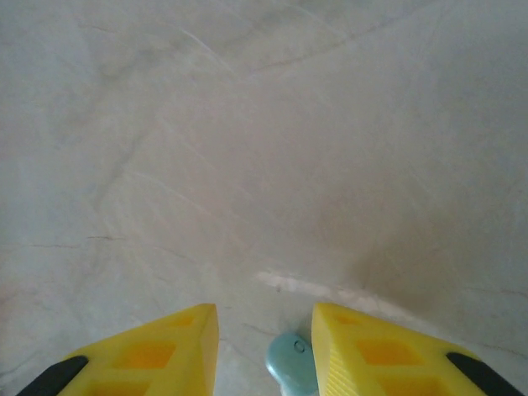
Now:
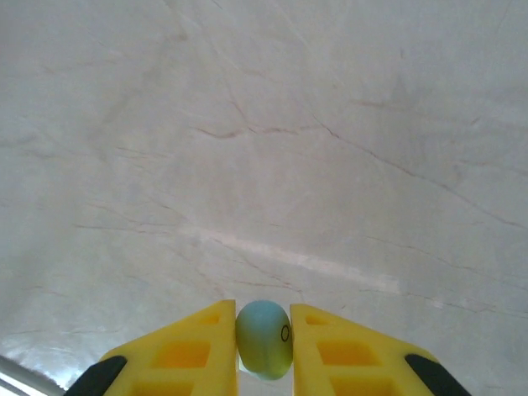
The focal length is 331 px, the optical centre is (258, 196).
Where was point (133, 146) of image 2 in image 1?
[96, 316]
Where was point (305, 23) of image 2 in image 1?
[192, 245]
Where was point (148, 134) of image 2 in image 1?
[104, 310]
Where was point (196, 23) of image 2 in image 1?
[116, 229]
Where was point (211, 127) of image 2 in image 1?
[144, 317]
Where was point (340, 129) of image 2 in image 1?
[241, 347]
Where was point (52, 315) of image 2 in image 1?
out of view
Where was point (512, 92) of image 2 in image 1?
hidden
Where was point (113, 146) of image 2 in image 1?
[85, 313]
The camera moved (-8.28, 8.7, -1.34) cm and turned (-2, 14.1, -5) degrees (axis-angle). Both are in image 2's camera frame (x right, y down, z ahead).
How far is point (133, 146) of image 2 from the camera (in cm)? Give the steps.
In image 1: (96, 316)
Lens distortion: small
Without the rotation = (96, 316) rotated by (2, -14.1, 5) degrees = (-30, 302)
Disparity in x = -30 - 133 = -163 px
Pixels from centre = -30 - 258 = -288 px
Depth = (focal length × move right - pixels from centre × move ahead) / disparity = (331 × (-8.28) - (-288) × (-1.34)) / (-163) = (-2740.68 - 385.92) / (-163) = -3126.6 / (-163) = 19.2 cm
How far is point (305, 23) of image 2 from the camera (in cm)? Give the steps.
In image 1: (192, 245)
Lens distortion: small
Without the rotation = (192, 245) rotated by (2, -14.1, 5) degrees = (98, 227)
Disparity in x = 98 - 305 = -207 px
Pixels from centre = 98 - 258 = -160 px
Depth = (focal length × move right - pixels from centre × move ahead) / disparity = (331 × (-8.28) - (-160) × (-1.34)) / (-207) = (-2740.68 - 214.4) / (-207) = -2955.08 / (-207) = 14.3 cm
